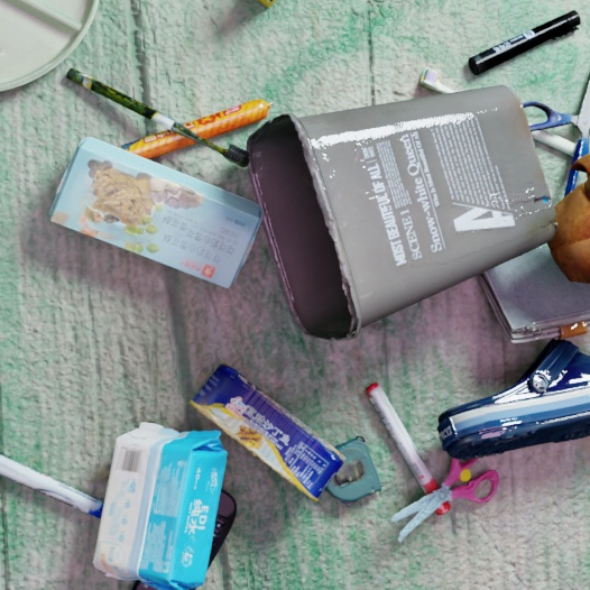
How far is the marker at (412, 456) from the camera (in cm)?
100.5
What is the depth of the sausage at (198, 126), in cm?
96.6
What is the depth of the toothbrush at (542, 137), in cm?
105.4
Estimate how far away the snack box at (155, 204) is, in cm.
93.0
